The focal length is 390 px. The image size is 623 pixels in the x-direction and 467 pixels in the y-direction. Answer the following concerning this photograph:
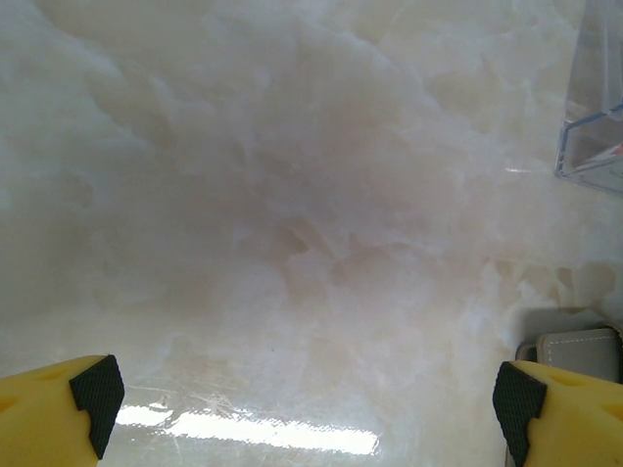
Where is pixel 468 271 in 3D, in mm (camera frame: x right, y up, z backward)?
(65, -16, -160)

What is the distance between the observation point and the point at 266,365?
5.27 inches

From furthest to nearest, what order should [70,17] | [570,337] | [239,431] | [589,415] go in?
1. [570,337]
2. [239,431]
3. [70,17]
4. [589,415]

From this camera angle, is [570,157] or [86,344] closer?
[86,344]

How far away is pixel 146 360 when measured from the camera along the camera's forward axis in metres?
0.120

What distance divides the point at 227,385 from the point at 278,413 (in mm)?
22

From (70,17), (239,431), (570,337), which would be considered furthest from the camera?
(570,337)

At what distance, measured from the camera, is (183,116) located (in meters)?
0.120

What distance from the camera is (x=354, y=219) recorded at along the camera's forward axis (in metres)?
0.141

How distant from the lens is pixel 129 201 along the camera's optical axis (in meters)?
0.116

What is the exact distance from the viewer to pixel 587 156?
0.179m

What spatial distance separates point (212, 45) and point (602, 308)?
0.210 meters

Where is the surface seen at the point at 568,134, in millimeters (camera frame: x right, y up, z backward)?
(116, 45, -174)

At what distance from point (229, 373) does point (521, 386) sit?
8.8 centimetres

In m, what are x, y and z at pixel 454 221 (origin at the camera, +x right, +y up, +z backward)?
(0.057, 0.005, -0.156)

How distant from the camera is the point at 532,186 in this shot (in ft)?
0.553

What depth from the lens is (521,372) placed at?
0.083m

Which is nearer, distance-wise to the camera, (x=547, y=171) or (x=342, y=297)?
(x=342, y=297)

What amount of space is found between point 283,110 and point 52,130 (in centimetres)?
6.9

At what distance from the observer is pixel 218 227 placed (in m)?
0.125

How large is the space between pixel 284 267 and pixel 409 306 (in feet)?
0.177

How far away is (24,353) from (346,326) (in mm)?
102

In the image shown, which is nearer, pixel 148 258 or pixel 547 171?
pixel 148 258
